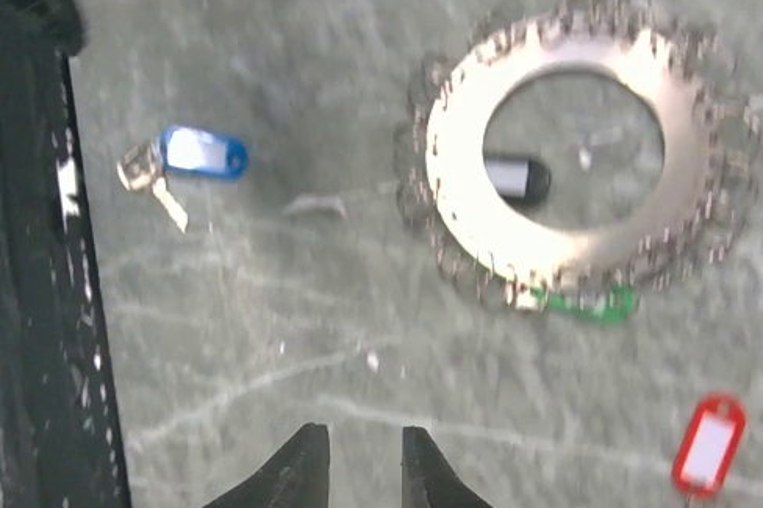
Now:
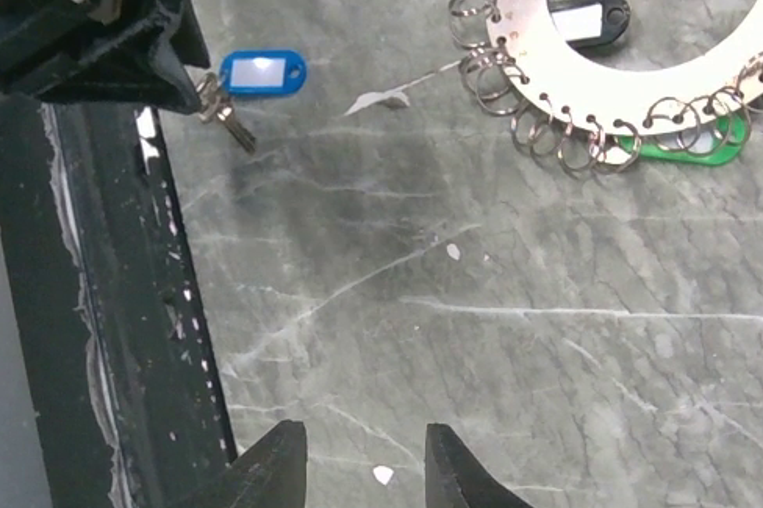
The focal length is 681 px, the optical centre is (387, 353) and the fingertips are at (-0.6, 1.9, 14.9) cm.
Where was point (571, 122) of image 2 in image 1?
[493, 268]
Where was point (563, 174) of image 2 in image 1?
[479, 307]
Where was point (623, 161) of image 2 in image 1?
[531, 306]
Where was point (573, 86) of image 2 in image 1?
[497, 231]
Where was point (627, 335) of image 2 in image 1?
[520, 458]
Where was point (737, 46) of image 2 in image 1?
[634, 227]
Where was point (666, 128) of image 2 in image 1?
[571, 286]
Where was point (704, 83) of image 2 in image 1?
[605, 254]
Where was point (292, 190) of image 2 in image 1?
[220, 275]
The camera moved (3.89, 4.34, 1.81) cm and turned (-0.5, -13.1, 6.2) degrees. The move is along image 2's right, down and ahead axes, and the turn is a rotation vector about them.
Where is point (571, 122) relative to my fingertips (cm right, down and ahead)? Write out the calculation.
In image 1: (493, 268)
Lens distortion: small
Corrected for the turn = (493, 268) rotated by (0.5, 13.1, -6.2) degrees = (650, 236)
Shift in y = 236 - 122 = 114 px
Pixels from centre = 236 - 353 = -117 px
Depth = (focal length × move down - pixels from centre × move ahead) / shift = (681 × 4.34 - (-117) × 1.81) / 114 = (2955.54 - (-211.77)) / 114 = 3167.31 / 114 = 27.8 cm
Right of the camera = (x - centre x) × depth / focal length = (571 - 387) × 27.8 / 681 = 7.5 cm
Down from the camera = (y - centre y) × depth / focal length = (122 - 353) × 27.8 / 681 = -9.4 cm
From the fingertips = (right, down, depth) - fingertips = (7.5, -9.4, 27.8) - (-0.6, 1.9, 14.9) = (8.1, -11.3, 12.9) cm
Would closing now pinch that exact spot? no
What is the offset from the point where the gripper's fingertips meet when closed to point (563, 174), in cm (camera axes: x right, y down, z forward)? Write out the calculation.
In image 1: (479, 307)
Lens distortion: small
Corrected for the turn = (479, 307) rotated by (0.5, 13.1, -6.2) degrees = (639, 279)
Shift in y = 279 - 174 = 105 px
Pixels from centre = 279 - 353 = -74 px
Depth = (focal length × move down - pixels from centre × move ahead) / shift = (681 × 4.34 - (-74) × 1.81) / 105 = (2955.54 - (-133.94)) / 105 = 3089.48 / 105 = 29.4 cm
Right of the camera = (x - centre x) × depth / focal length = (563 - 387) × 29.4 / 681 = 7.6 cm
Down from the camera = (y - centre y) × depth / focal length = (174 - 353) × 29.4 / 681 = -7.7 cm
From the fingertips = (right, down, depth) - fingertips = (7.6, -7.7, 29.4) - (-0.6, 1.9, 14.9) = (8.2, -9.6, 14.5) cm
Would closing now pinch that exact spot? no
